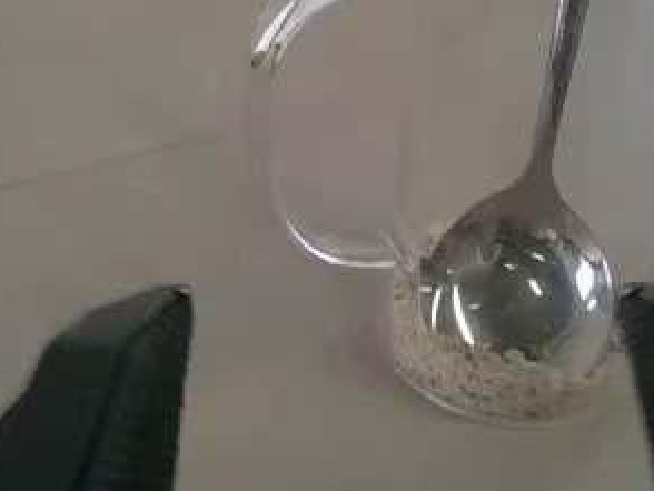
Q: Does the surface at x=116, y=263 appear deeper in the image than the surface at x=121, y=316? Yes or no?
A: yes
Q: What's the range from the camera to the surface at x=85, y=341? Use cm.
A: It's 8.0 cm away.
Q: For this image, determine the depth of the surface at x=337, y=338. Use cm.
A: It's 21.2 cm away.
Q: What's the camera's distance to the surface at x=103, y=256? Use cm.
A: Somewhere near 23.7 cm.
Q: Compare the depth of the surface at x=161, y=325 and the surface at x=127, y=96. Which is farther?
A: The surface at x=127, y=96 is further.
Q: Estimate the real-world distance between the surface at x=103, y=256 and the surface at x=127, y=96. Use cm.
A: 10.6 cm
